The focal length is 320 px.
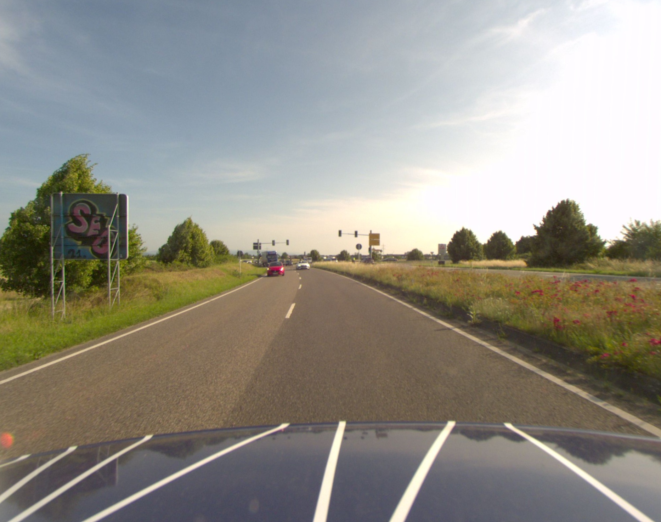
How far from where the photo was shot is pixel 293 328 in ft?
26.0

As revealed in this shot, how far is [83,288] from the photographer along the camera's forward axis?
1378 cm

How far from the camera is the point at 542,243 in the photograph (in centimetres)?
3468

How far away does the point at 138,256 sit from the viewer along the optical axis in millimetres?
15799

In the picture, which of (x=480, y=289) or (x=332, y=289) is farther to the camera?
(x=332, y=289)

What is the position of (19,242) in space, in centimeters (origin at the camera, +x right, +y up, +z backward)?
(-1259, 73, -1365)

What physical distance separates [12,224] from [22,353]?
11.9 m

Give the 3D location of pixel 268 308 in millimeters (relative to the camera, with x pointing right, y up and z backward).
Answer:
(-2135, -1681, -11383)

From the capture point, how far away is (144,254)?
638 inches

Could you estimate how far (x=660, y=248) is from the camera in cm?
3540

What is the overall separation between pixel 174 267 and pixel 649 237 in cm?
5584

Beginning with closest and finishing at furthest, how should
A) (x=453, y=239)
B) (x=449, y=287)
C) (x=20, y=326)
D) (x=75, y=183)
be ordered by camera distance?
(x=20, y=326), (x=449, y=287), (x=75, y=183), (x=453, y=239)

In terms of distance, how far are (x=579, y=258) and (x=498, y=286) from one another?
2960 cm

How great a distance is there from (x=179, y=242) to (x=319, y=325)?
24955mm

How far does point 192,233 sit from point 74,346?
79.4 ft

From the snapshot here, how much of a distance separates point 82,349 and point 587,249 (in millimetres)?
40684

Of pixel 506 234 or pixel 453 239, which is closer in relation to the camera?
pixel 453 239

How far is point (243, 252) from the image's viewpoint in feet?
98.5

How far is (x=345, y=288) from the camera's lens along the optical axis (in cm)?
1738

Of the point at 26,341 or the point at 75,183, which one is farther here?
the point at 75,183

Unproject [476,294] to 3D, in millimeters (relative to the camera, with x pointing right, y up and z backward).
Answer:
(3825, -863, -8248)

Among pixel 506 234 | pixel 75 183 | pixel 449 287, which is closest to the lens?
pixel 449 287

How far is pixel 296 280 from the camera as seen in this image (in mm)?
25216
